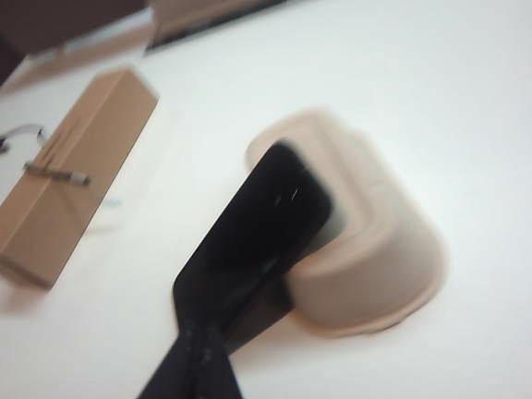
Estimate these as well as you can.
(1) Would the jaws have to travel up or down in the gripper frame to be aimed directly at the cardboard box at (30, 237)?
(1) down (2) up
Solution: 1
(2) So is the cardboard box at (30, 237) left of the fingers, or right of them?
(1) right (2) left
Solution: 2
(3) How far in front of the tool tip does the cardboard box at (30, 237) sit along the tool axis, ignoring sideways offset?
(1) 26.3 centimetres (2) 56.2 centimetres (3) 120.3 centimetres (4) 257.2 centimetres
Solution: 1
